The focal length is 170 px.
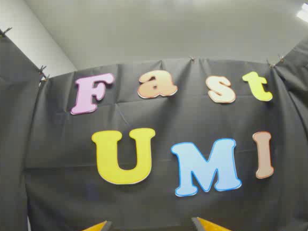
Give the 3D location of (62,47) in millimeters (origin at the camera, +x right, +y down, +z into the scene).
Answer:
(-1535, -1441, 2440)

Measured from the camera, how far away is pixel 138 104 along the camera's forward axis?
3.445 ft

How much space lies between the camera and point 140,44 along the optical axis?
249.8 cm

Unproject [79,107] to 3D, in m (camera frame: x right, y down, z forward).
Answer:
(-0.509, -0.077, 1.087)

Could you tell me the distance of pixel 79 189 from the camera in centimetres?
79.4

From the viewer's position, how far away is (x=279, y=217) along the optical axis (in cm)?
58.0

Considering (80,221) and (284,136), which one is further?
(284,136)

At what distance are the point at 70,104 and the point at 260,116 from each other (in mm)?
1275

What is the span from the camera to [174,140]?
2.975ft

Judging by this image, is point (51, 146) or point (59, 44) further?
point (59, 44)

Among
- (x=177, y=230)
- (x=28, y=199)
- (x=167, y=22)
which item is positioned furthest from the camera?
(x=167, y=22)

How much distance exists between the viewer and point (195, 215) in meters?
0.70

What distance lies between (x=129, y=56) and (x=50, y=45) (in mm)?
1332

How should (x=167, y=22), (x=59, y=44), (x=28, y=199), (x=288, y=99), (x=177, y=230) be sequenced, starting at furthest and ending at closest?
(x=59, y=44) > (x=167, y=22) > (x=288, y=99) > (x=28, y=199) > (x=177, y=230)

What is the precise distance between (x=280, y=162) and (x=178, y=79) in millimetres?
887

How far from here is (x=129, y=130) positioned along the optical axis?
95.7cm

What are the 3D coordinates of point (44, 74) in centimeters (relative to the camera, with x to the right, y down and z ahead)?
(-101.6, -49.8, 134.7)

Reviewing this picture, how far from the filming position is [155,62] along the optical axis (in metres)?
1.25

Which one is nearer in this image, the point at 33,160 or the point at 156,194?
the point at 156,194

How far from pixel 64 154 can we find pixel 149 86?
2.392 feet

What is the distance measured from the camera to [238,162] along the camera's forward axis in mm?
806

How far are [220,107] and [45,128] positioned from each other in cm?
116.7

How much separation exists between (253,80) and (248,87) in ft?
0.30
